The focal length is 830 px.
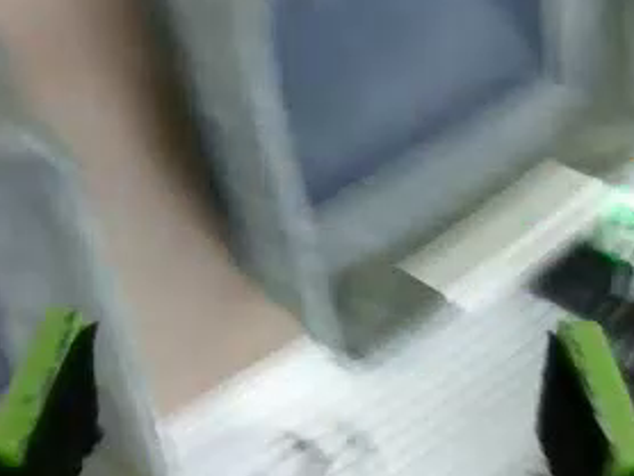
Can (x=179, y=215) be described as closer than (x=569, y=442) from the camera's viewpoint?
No

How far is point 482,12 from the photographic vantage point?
1.524 feet

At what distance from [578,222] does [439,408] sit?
1.458 feet

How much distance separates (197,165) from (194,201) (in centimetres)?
2.0

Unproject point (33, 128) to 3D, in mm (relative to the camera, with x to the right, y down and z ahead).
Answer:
(-85, -32, 235)

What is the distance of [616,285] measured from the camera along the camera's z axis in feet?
2.689

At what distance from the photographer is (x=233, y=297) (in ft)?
1.502

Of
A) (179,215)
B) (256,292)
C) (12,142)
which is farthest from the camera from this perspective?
(256,292)

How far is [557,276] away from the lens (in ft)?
2.768

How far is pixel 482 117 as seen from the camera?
497mm

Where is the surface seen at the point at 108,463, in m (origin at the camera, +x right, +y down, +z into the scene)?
(-0.101, 0.113, 0.391)

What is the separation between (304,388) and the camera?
28.59 inches

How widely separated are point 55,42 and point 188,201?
0.110m

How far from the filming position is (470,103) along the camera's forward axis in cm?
48.8

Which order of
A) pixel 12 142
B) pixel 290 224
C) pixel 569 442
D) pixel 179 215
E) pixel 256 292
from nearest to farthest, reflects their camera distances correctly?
pixel 569 442, pixel 12 142, pixel 290 224, pixel 179 215, pixel 256 292

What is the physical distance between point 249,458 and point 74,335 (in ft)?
2.033

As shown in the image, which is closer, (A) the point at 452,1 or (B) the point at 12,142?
(B) the point at 12,142

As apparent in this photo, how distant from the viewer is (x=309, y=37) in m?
0.404

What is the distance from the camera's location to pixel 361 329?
0.415 meters

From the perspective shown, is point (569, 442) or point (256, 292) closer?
point (569, 442)

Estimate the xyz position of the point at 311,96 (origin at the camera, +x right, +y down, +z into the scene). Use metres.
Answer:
(-0.003, -0.072, 0.420)

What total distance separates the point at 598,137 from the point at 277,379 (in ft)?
1.129

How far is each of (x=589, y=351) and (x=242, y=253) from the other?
0.291 metres
